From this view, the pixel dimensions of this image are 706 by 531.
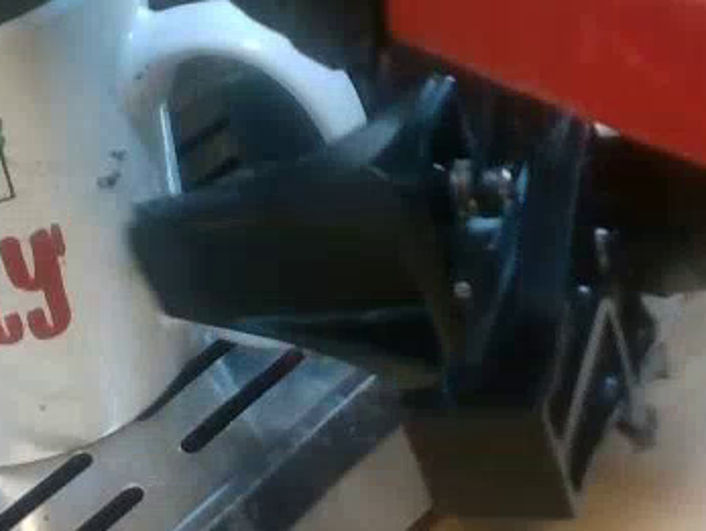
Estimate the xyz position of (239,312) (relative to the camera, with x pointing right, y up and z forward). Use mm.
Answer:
(-21, -8, 223)

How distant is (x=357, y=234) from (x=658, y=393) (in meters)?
0.158

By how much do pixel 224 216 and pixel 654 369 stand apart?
159 mm

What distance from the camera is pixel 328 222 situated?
0.196m

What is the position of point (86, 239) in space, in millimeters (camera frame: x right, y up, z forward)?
(-48, 5, 220)

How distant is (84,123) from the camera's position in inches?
8.21

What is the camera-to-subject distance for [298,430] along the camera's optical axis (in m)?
0.249

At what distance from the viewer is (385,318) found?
8.00 inches

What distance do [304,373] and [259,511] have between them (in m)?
0.036

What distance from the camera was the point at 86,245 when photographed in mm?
221

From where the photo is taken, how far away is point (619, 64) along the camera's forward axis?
10.7 cm

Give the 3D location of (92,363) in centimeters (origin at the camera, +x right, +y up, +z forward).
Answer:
(-5.1, -1.9, 23.7)

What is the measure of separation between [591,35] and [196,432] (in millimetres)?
161

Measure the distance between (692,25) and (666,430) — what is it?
0.750ft

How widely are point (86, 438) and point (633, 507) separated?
133 mm

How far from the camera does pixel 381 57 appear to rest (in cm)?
12.6

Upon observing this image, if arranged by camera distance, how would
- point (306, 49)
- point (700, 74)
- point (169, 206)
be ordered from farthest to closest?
1. point (169, 206)
2. point (306, 49)
3. point (700, 74)

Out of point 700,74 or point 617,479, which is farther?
point 617,479

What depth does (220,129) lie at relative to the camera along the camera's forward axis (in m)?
0.333

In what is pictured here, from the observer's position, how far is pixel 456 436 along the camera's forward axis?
20.2 centimetres

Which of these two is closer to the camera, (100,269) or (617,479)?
(100,269)

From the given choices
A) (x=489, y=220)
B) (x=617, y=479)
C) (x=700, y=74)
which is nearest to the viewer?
(x=700, y=74)

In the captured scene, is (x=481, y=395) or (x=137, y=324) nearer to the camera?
(x=481, y=395)
